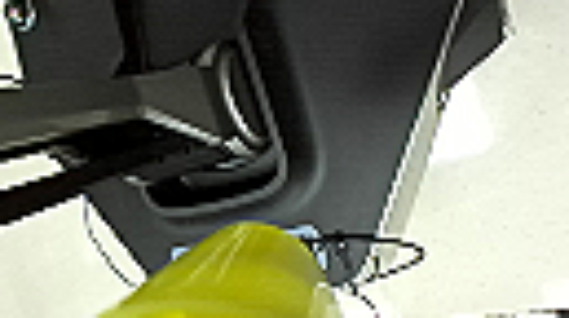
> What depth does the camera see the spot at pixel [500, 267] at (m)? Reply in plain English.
Depth: 0.717 meters.
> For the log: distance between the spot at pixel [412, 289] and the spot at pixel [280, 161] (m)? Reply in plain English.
It's about 0.509 meters.
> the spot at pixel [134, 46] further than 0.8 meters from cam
Nope
